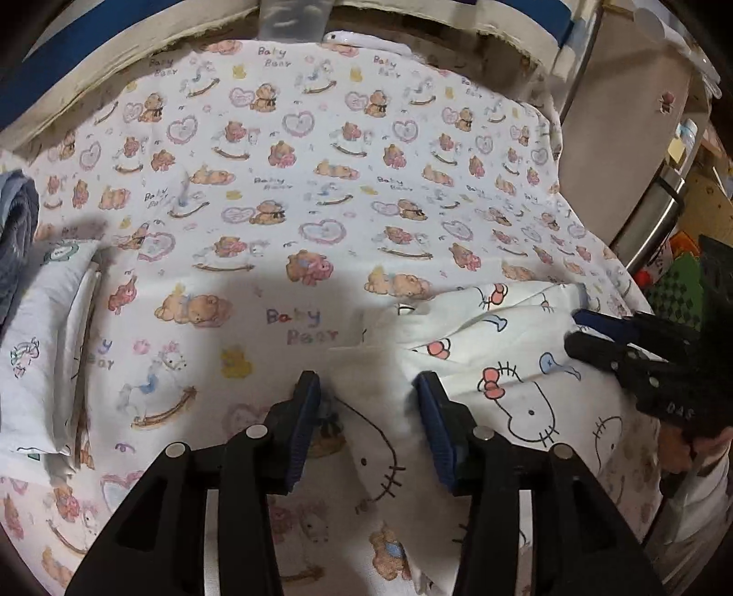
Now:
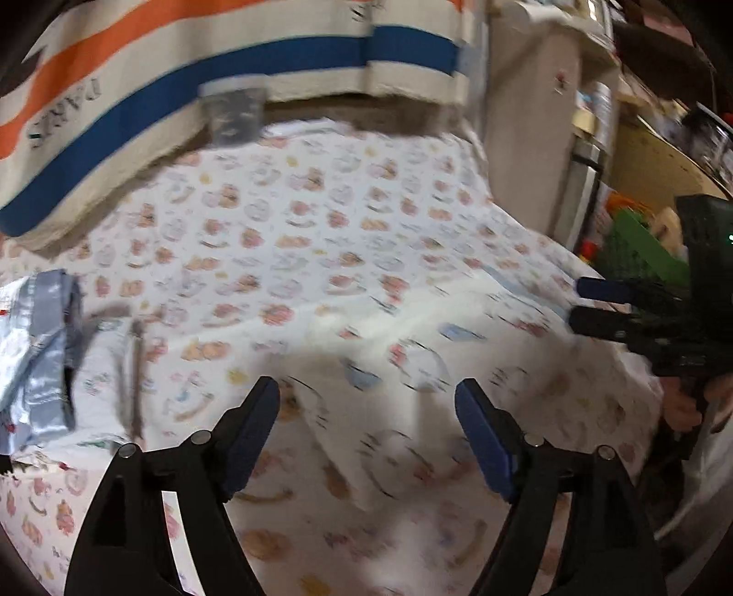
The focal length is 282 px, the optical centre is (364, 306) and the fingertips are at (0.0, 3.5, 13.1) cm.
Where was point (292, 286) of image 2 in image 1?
[330, 228]
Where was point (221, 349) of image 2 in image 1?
[215, 309]
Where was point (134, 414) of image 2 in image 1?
[78, 405]
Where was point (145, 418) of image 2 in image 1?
[91, 413]
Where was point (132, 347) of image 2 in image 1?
[86, 288]
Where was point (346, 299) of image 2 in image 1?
[406, 262]
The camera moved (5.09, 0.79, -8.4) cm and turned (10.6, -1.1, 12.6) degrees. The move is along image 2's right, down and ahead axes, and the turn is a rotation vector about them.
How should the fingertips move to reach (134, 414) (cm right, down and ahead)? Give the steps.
Same point in image 1: (78, 405)
Lens distortion: too large to triangulate
Depth ~ 15.4 cm
Right of the camera ~ -18.2 cm
Down from the camera ~ 8.6 cm
From the fingertips = (right, down, depth) - fingertips = (-18.2, 8.6, 15.4) - (0.0, 3.5, 13.1) = (-18.2, 5.1, 2.3) cm
Would the fingertips close on that exact spot? no
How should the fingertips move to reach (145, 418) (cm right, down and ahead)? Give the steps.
Same point in image 1: (91, 413)
Lens distortion: too large to triangulate
Depth ~ 15.6 cm
Right of the camera ~ -17.1 cm
Down from the camera ~ 8.8 cm
From the fingertips = (right, down, depth) - fingertips = (-17.1, 8.8, 15.6) - (0.0, 3.5, 13.1) = (-17.1, 5.3, 2.5) cm
Would the fingertips close on that exact spot? no
